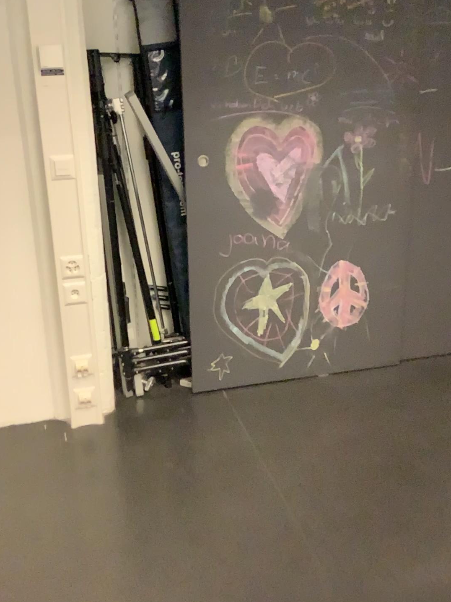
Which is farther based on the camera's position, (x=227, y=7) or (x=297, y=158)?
(x=297, y=158)

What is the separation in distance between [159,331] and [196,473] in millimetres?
833

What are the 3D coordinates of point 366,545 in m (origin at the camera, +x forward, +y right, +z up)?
(2.14, 0.44, -0.76)

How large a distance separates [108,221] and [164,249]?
284mm

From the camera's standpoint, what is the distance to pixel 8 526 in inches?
88.0

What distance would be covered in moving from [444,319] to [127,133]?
1.77 m

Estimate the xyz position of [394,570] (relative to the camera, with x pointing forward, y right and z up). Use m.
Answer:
(2.05, 0.50, -0.80)

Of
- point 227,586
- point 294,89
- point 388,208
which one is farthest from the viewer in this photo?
point 388,208

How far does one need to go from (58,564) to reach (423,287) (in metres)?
2.02

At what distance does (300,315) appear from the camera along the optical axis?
3.04 m

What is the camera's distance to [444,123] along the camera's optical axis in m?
2.92

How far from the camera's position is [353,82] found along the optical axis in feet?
8.90

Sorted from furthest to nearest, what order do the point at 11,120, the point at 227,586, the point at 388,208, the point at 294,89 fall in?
the point at 388,208
the point at 294,89
the point at 11,120
the point at 227,586

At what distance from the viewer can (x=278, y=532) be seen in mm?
2202

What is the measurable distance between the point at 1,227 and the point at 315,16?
148 centimetres

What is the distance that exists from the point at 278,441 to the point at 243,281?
27.3 inches

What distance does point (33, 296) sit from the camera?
8.72 ft

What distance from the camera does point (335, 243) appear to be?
2953mm

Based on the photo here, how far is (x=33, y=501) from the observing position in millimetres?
2352

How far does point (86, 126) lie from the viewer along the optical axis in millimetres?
2414

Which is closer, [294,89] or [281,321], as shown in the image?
[294,89]

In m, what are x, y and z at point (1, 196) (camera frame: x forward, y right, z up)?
(2.48, -0.85, 0.40)

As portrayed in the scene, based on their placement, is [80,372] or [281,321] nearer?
[80,372]
